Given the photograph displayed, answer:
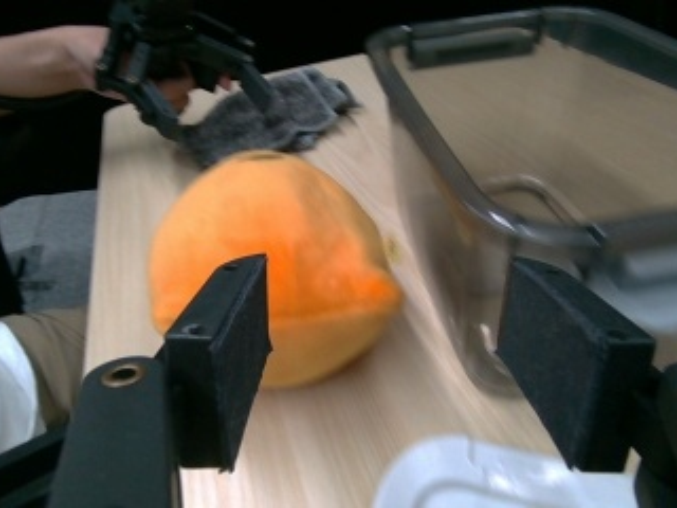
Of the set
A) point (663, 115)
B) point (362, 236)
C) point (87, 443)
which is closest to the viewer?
point (87, 443)

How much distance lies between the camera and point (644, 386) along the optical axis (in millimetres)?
70

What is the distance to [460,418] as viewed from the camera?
23.6 centimetres

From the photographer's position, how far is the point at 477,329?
21.4cm

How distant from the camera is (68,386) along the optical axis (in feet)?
1.249

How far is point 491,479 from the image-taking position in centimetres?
20.1

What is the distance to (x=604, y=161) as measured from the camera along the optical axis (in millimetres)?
315

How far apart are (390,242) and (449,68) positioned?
0.132 metres

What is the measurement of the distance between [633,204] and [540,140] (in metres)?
0.100

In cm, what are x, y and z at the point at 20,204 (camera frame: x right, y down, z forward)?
(-117.6, -18.4, 169.3)

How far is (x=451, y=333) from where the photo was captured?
0.263 m

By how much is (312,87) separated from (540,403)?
16.78 inches

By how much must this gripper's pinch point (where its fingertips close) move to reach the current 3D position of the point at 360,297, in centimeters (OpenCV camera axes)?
(0.1, 1.3, 9.3)

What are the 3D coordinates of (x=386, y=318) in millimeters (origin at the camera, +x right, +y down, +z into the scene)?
(22, 30, 215)

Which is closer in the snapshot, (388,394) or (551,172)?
(388,394)

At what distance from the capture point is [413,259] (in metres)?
0.329

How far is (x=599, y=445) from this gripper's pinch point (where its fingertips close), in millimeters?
56

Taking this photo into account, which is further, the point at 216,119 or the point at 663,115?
the point at 216,119

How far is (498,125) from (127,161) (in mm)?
361

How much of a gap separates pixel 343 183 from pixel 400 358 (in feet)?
0.627

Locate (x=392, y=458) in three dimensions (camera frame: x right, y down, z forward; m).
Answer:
(0.026, 0.100, 0.223)

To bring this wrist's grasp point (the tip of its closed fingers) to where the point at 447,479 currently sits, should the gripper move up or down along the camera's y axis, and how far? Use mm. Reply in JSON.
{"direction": "down", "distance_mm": 93}

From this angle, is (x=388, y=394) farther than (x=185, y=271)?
Yes

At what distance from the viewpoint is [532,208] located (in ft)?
1.183

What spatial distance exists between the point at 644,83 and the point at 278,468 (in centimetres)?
29.9

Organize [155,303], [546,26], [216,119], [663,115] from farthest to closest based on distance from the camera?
[216,119] → [546,26] → [663,115] → [155,303]

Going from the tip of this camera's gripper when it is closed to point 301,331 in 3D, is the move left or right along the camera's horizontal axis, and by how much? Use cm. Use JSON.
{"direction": "left", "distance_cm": 2.5}
